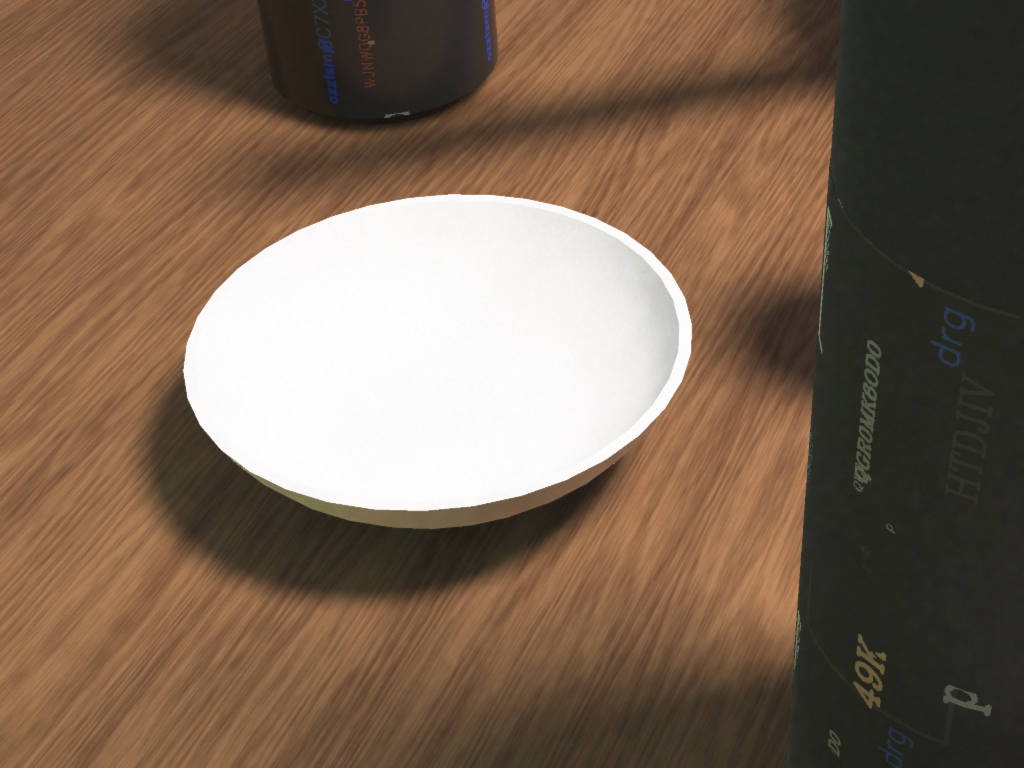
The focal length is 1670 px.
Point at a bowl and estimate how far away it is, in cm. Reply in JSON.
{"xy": [438, 359], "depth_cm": 45.3}
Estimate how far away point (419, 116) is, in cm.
55.7
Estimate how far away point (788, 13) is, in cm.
60.2
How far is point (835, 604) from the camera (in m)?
0.281
